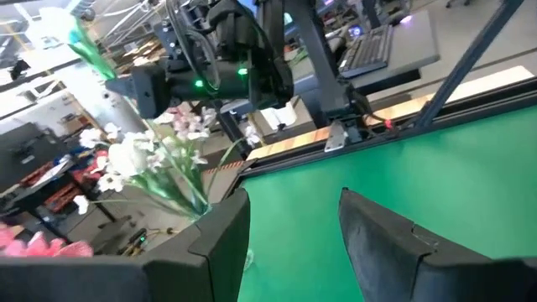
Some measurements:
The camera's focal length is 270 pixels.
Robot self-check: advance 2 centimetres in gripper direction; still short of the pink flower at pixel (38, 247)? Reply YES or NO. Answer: YES
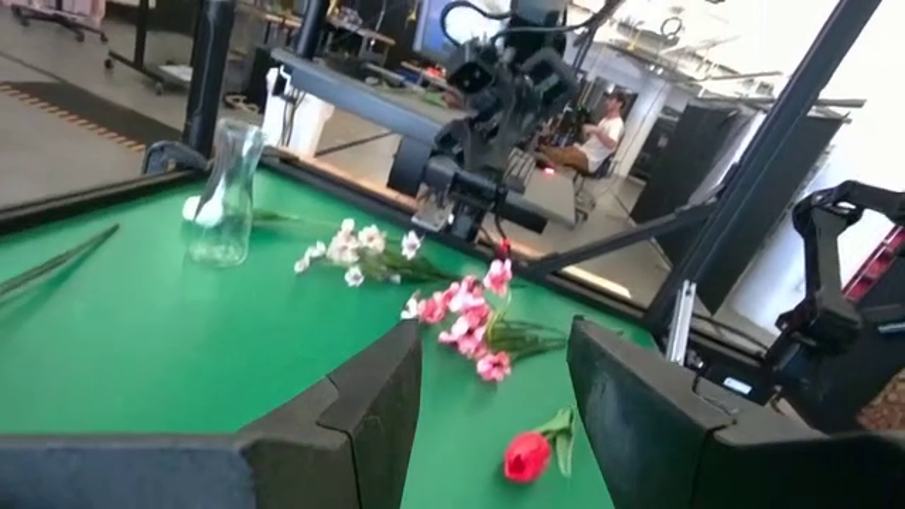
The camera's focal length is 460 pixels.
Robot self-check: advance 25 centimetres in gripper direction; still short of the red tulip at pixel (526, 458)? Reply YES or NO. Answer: NO
